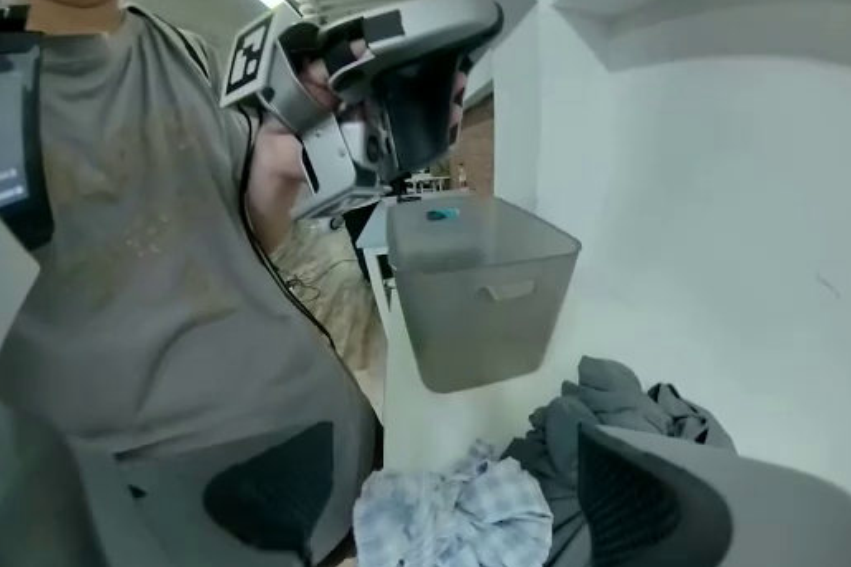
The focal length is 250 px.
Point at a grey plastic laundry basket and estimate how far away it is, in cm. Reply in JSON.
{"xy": [484, 273], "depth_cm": 27.5}
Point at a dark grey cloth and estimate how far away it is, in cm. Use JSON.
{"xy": [608, 392], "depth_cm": 29.3}
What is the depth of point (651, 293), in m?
0.479
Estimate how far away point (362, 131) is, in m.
0.129
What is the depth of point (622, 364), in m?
0.363
